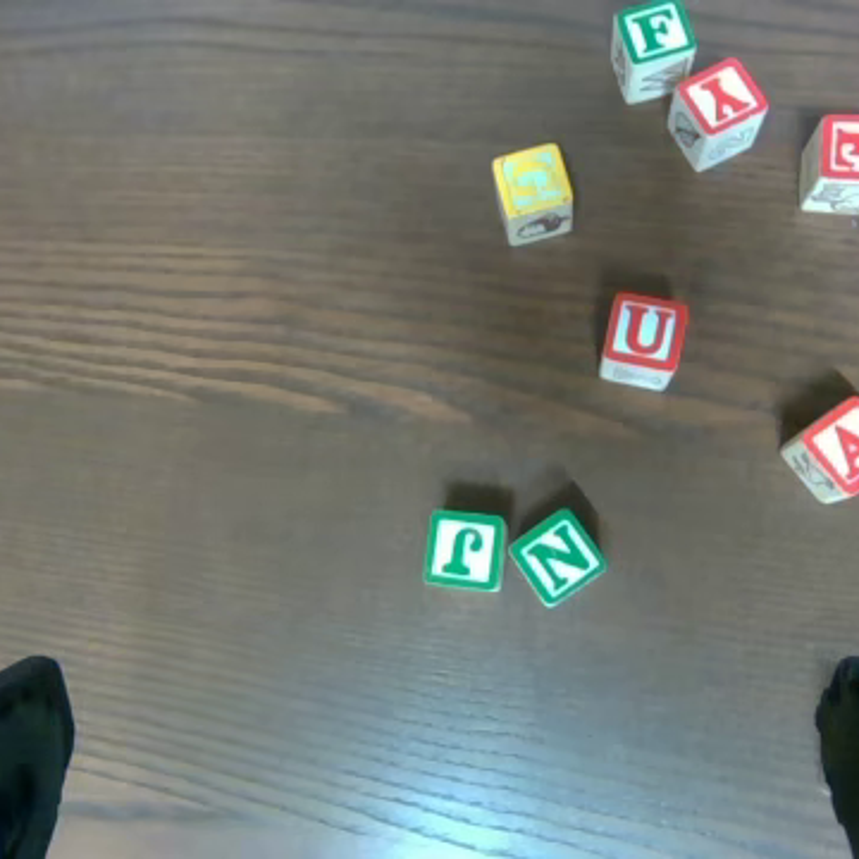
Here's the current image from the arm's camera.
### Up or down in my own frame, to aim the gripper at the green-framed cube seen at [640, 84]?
To aim directly at the green-framed cube seen at [640, 84], the end effector must shift, in its own frame, up.

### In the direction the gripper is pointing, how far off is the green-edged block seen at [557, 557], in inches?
Close to 7.3 inches.

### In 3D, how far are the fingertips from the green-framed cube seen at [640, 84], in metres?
About 0.346 metres from the green-framed cube seen at [640, 84].

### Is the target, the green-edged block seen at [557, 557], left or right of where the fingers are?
Right for the green-edged block seen at [557, 557].

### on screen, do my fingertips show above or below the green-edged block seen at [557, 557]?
In the image, the fingertips are below the green-edged block seen at [557, 557].

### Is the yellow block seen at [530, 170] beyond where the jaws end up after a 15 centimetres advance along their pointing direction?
yes

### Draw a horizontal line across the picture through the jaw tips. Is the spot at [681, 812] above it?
No.

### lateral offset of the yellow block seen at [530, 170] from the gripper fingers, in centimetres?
Looks like 4.2 centimetres right.

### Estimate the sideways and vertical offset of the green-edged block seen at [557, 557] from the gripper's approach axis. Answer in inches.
The in-plane displacement from the gripper axis to the green-edged block seen at [557, 557] amounts to 1.9 inches right and 4.3 inches down.

